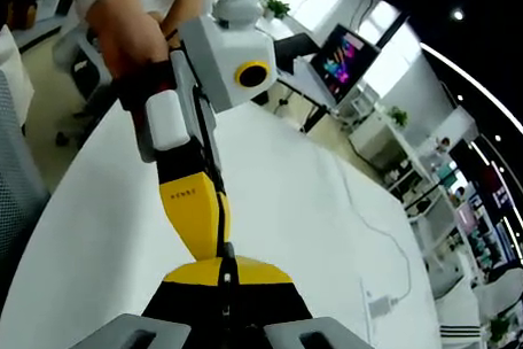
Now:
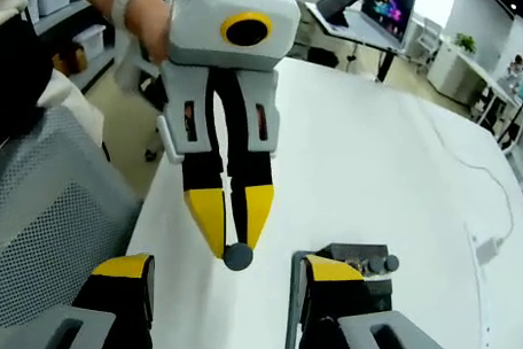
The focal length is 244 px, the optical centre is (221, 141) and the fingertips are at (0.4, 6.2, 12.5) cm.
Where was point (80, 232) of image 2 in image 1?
out of view
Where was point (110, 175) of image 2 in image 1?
[25, 156]
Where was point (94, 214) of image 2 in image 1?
[3, 197]
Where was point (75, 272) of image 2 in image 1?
out of view
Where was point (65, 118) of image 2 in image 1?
out of view
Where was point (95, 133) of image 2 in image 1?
[21, 109]
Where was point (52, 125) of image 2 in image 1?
out of view
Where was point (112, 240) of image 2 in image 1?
[16, 229]
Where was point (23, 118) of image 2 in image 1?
out of view
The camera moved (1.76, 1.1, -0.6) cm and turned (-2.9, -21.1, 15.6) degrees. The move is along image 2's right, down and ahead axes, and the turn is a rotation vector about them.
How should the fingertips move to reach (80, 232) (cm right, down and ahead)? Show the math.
Same point in image 1: out of view, so can't triangulate
Depth by eye ≈ 21.6 cm
Right of the camera ≈ -15.0 cm
Down from the camera ≈ 9.7 cm
From the fingertips = (right, down, depth) − fingertips = (-15.0, 9.7, 21.6) − (0.4, 6.2, 12.5) = (-15.4, 3.5, 9.1) cm
Between the fingers? no
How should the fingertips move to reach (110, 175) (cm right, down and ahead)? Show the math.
Same point in image 1: (25, 156)
Lens distortion: too large to triangulate
Depth by eye ≈ 25.0 cm
Right of the camera ≈ -12.3 cm
Down from the camera ≈ 3.7 cm
From the fingertips = (right, down, depth) − fingertips = (-12.3, 3.7, 25.0) − (0.4, 6.2, 12.5) = (-12.7, -2.5, 12.5) cm
Between the fingers? no
